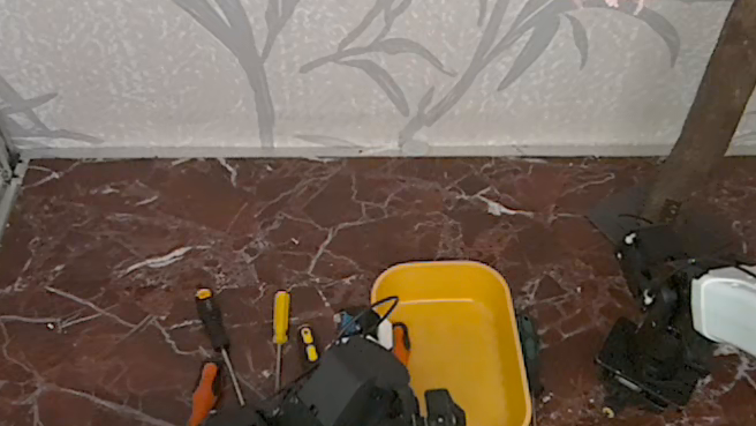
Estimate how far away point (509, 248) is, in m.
1.13
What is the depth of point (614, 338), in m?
0.91
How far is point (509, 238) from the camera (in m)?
1.14
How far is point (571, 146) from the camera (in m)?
1.27
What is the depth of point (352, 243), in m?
1.14
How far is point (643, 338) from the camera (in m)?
0.84
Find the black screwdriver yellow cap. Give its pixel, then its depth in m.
(205, 303), 1.047 m
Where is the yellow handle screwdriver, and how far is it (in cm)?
(281, 307), 104.8 cm
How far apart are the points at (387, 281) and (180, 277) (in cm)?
27.7
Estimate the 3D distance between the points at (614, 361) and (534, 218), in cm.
30.5
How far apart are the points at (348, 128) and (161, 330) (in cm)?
40.3
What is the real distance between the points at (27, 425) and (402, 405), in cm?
48.4
